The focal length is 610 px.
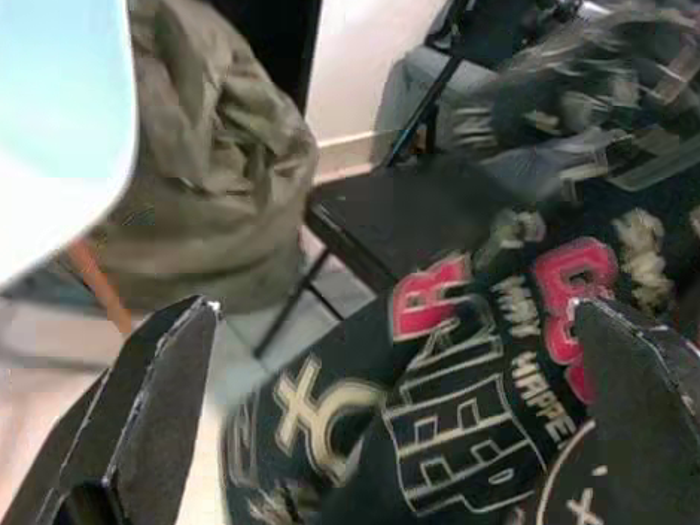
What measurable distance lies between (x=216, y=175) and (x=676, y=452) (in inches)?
35.39

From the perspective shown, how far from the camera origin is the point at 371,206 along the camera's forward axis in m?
0.85

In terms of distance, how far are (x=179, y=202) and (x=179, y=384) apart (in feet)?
2.88

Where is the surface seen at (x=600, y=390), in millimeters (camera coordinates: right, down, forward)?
(43, 22, 104)

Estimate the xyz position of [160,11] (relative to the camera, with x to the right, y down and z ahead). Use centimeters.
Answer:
(-29.3, -38.7, 91.3)

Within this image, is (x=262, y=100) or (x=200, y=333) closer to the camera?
(x=200, y=333)

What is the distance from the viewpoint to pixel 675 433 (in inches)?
3.14

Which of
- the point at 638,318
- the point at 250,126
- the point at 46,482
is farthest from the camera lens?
the point at 250,126

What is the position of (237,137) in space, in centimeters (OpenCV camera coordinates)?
(-17.8, -19.6, 94.4)

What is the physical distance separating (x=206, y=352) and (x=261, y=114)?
88.0cm

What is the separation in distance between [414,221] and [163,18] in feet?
1.64

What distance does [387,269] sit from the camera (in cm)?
76.3

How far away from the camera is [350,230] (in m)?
0.80

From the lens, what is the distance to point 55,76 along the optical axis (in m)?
0.70

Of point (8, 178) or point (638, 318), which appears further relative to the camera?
point (8, 178)

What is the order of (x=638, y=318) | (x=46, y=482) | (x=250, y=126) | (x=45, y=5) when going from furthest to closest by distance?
(x=250, y=126), (x=45, y=5), (x=638, y=318), (x=46, y=482)

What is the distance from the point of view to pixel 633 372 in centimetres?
9.1

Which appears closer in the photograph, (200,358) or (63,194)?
(200,358)

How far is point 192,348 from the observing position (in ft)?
0.32

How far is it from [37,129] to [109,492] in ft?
2.57

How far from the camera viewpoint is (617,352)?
0.10m

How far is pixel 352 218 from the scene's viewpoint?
0.82 m

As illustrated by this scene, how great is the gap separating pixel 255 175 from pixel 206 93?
0.15 m
